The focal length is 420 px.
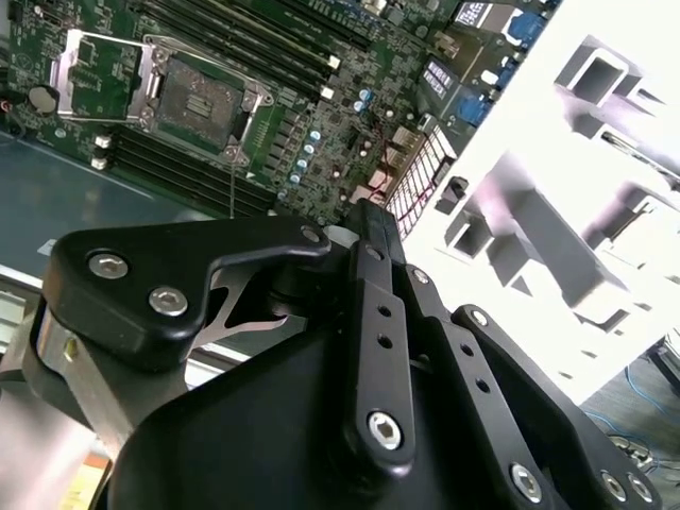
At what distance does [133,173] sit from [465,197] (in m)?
0.289

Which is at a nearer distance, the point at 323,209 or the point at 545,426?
the point at 545,426

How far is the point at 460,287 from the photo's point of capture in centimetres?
43.9

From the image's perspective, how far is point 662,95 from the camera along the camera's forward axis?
30.6 centimetres

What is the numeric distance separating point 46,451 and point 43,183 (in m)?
0.254

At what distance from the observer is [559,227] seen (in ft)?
1.058

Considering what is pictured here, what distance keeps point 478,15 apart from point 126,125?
0.281m

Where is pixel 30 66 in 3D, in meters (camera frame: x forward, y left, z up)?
(0.320, 0.237, 0.144)

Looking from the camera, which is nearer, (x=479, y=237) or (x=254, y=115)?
(x=254, y=115)

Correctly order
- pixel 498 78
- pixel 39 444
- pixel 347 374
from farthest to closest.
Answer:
pixel 39 444, pixel 498 78, pixel 347 374

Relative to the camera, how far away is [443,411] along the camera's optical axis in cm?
8.2

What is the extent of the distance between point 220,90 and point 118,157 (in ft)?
0.357

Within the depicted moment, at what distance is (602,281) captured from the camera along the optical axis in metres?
0.255

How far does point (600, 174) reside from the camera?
36.2 cm

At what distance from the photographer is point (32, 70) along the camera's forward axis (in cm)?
32.2

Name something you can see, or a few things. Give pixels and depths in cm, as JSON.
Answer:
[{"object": "socket", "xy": [197, 101], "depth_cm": 32.7}]

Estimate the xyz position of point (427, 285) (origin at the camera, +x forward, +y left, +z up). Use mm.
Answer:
(122, -26, -9)

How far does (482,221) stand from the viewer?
1.227 ft
